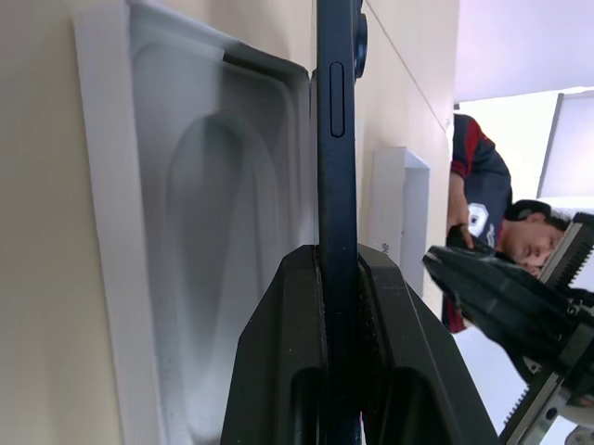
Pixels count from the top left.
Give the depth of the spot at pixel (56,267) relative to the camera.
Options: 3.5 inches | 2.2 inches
3.5 inches
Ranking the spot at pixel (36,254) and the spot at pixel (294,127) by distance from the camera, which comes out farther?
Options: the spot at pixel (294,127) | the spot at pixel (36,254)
the spot at pixel (294,127)
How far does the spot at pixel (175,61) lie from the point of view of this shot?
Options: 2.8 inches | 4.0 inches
4.0 inches
